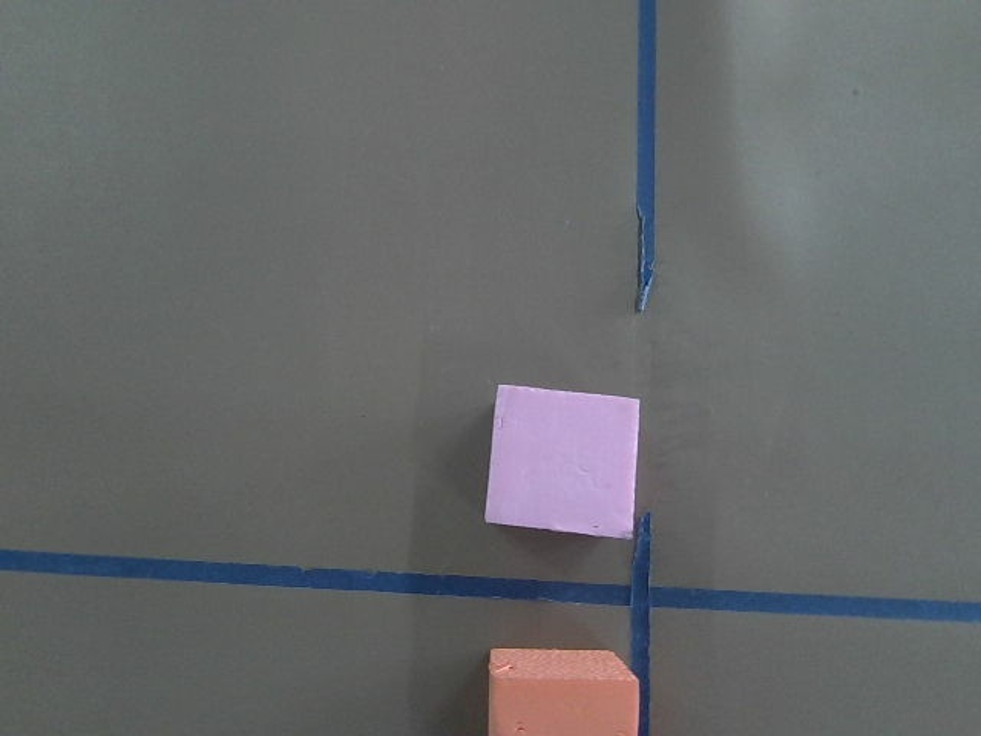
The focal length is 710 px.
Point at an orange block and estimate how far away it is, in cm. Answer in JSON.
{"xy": [546, 690], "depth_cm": 28.6}
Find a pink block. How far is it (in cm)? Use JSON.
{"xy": [563, 451], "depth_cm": 30.3}
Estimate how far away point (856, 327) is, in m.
0.377
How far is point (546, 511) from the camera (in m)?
0.298
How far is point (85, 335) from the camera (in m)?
0.365
